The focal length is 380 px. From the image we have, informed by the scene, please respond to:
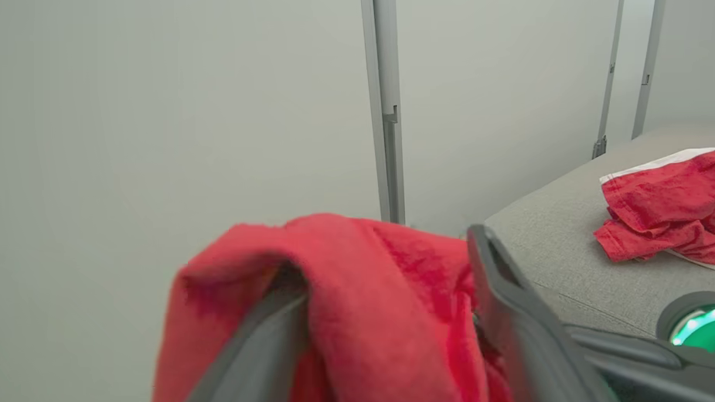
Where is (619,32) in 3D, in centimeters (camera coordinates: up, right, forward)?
(62.9, 96.3, 128.0)

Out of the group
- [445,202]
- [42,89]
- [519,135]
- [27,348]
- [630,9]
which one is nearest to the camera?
[42,89]

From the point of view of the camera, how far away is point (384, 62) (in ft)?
2.236

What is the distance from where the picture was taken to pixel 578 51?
43.92 inches

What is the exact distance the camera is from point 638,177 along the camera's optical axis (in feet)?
1.403

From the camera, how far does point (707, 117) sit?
3.688ft

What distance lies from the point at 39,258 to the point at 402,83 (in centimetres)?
58.4

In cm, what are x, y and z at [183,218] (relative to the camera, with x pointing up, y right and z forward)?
(-2.3, -22.8, 53.5)

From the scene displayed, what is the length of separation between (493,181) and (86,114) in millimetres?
869

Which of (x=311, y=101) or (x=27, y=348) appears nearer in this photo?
(x=27, y=348)

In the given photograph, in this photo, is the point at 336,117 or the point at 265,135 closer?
the point at 265,135

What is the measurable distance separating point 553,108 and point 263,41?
0.926 metres

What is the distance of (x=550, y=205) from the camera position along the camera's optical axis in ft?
1.893

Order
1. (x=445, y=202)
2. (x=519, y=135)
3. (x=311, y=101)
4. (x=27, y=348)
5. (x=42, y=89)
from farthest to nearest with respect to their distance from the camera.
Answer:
(x=519, y=135)
(x=445, y=202)
(x=311, y=101)
(x=27, y=348)
(x=42, y=89)

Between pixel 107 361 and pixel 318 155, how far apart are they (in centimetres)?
40.1

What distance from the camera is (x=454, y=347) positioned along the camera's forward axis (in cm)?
10.0

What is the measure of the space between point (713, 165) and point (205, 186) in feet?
2.068

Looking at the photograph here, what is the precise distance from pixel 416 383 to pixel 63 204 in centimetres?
50.1

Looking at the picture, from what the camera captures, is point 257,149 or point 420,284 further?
point 257,149

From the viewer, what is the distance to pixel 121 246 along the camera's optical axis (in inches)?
19.59

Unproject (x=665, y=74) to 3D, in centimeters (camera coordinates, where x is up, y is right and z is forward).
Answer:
(45.9, 110.1, 121.8)

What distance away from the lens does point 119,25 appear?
445 mm

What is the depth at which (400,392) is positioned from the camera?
0.081 meters
